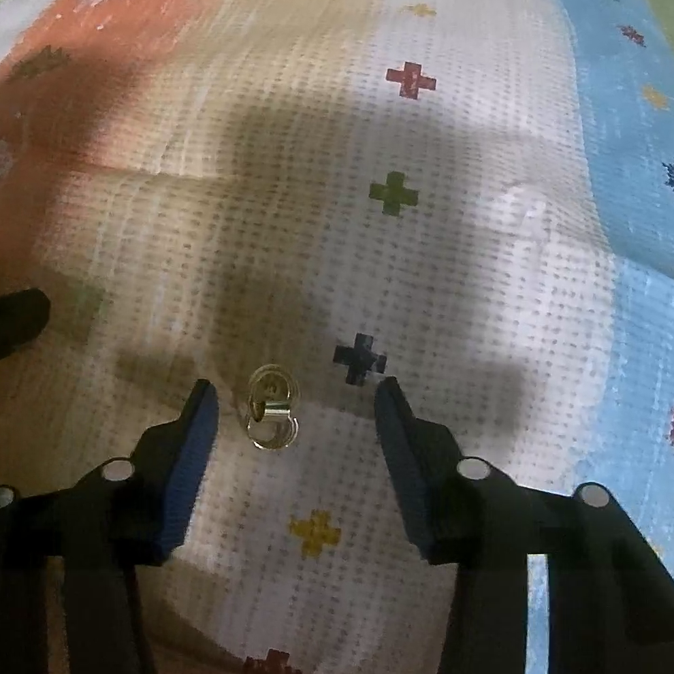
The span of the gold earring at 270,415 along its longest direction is 2.7 cm.
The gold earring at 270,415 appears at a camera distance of 12.2 cm.
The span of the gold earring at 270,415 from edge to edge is 1.4 cm.
